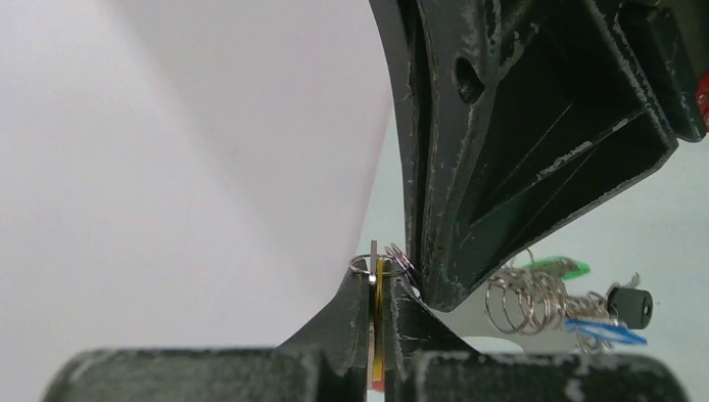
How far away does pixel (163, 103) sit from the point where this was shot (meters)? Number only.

0.592

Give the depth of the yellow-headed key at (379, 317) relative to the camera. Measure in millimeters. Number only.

98

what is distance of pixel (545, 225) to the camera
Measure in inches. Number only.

5.0

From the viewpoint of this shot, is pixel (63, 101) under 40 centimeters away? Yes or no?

No.

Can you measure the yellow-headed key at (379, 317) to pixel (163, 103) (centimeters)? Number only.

57.5

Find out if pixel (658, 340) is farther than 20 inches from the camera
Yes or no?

No.

